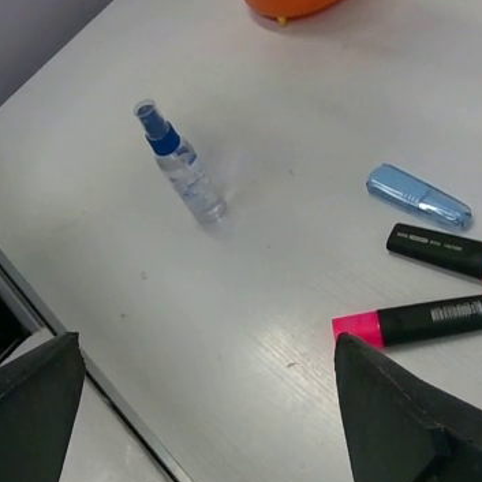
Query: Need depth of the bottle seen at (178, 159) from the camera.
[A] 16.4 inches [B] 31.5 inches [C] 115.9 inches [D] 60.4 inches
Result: A
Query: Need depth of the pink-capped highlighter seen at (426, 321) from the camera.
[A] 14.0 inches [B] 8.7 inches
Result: A
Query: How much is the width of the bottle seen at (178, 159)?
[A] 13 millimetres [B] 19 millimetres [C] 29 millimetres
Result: C
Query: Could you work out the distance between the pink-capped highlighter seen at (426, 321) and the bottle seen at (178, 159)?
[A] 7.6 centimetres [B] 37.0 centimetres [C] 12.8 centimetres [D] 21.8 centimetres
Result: D
